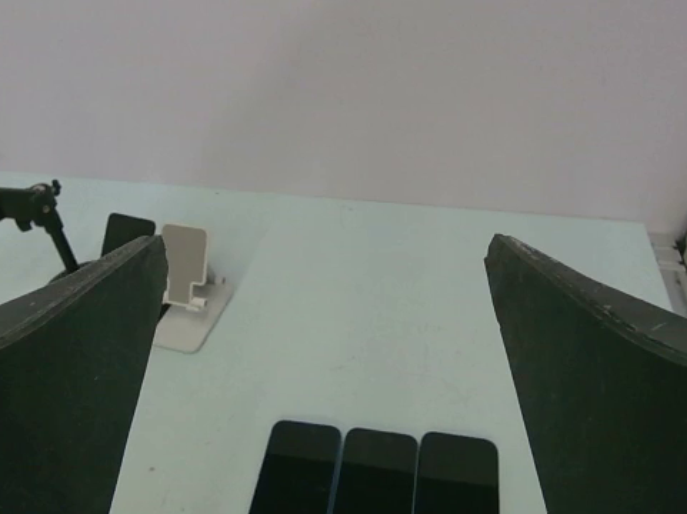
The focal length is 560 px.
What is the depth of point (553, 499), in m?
0.108
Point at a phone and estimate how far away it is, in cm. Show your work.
Position in the image: (374, 490)
Edge pixels: (339, 474), (413, 481)
Apparent size = √((413 − 339)² + (481 − 474)²) = 74 px
Actual size ≈ 6.7 cm
Distance = focal length × actual size ÷ apparent size = 560 × 6.7 ÷ 74 = 50.7 cm
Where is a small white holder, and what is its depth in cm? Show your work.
Position in the image: (206, 300)
Edge pixels: (190, 352), (199, 228)
Apparent size = √((199 − 190)² + (352 − 228)²) = 124 px
Actual size ≈ 14.5 cm
Distance = focal length × actual size ÷ apparent size = 560 × 14.5 ÷ 124 = 65.5 cm
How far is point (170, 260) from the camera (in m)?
0.651
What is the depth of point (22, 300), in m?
0.099
